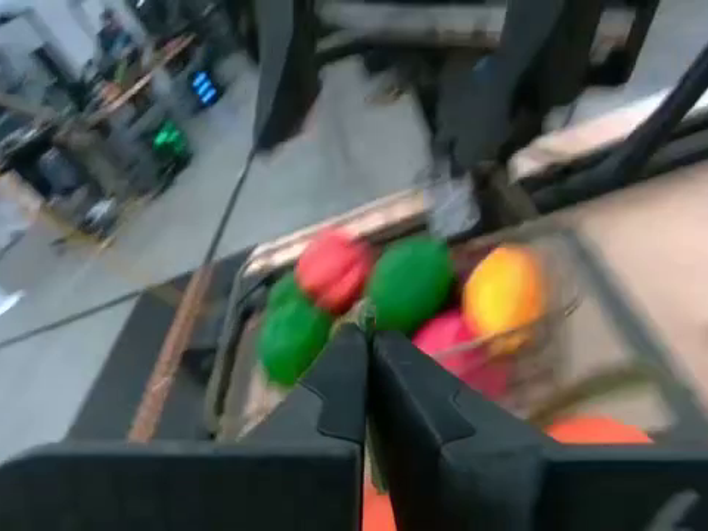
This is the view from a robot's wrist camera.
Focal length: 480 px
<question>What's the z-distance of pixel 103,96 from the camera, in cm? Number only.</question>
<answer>454.2</answer>
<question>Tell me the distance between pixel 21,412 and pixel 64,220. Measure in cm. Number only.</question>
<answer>224.8</answer>
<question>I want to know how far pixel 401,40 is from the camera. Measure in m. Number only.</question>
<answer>0.216</answer>
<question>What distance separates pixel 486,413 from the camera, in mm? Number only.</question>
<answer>67</answer>
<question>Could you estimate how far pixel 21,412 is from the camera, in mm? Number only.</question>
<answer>2442</answer>
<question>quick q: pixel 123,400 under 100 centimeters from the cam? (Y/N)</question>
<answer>N</answer>
